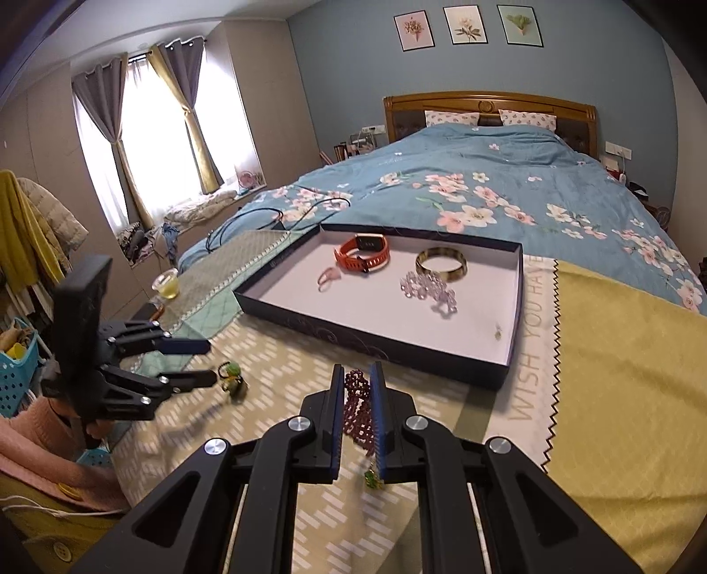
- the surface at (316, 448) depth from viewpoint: 7.0 centimeters
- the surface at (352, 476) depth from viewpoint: 15.3 centimeters
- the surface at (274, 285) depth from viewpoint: 35.3 centimeters
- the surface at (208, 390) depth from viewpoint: 23.1 centimeters
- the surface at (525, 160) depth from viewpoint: 109.2 centimeters
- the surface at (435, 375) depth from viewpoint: 20.3 centimeters
